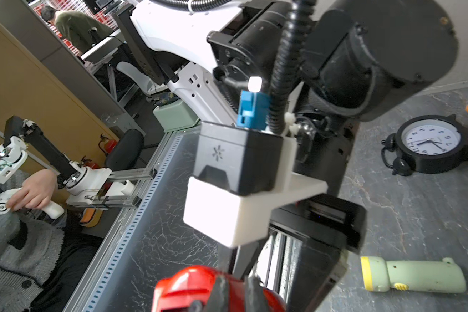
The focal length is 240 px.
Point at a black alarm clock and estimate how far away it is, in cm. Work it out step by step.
Position in the image: (431, 142)
Edge pixels: (425, 115), (429, 173)
Span in the image = sqrt((429 - 425)^2 + (173 - 115)^2) = 58 px
Real span ≈ 10.9 cm
Depth = focal length * real span / span in the image = 240 * 10.9 / 58 = 45.1 cm
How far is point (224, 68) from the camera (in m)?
0.216
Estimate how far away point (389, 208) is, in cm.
43.6
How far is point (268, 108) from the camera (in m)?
0.116
